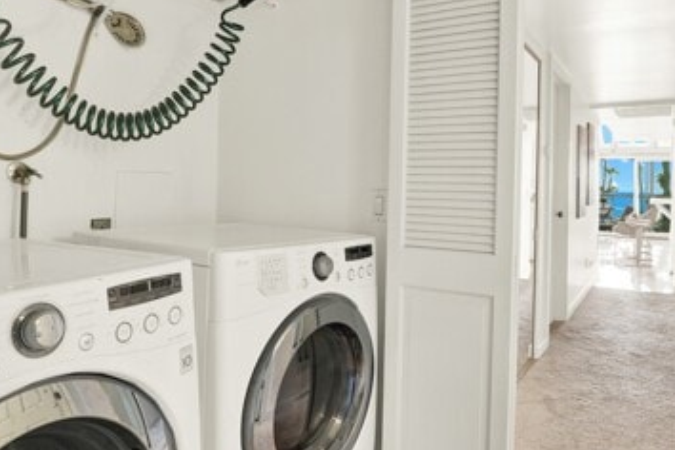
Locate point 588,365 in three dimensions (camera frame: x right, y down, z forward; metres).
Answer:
(1.60, 0.88, 3.27)

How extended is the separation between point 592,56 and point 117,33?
325cm

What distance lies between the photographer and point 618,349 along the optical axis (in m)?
3.56

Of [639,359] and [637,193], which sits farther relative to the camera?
[637,193]

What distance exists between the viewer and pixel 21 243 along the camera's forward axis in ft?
4.44

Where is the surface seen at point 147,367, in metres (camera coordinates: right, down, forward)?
(-0.34, 0.25, 0.97)

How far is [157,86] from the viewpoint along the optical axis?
1.85 meters

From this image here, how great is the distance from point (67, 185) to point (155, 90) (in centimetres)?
45

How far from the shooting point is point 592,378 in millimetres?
3054

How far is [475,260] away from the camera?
5.07ft

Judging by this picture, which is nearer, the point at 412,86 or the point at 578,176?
the point at 412,86

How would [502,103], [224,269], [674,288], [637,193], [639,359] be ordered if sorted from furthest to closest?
[637,193] → [674,288] → [639,359] → [502,103] → [224,269]

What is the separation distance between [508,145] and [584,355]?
2549mm

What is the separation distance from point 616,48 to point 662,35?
0.36 m

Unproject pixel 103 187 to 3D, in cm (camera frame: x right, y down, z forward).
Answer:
(-76, -13, 174)

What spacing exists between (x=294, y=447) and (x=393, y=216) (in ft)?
2.39

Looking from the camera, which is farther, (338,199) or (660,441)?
(660,441)

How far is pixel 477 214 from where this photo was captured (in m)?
1.54

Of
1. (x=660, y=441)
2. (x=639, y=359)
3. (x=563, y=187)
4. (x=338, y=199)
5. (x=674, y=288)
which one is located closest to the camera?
(x=338, y=199)

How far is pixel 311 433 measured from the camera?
5.14 ft

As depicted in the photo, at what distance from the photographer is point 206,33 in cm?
199

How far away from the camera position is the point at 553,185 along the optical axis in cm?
407

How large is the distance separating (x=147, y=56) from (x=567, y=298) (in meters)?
3.76
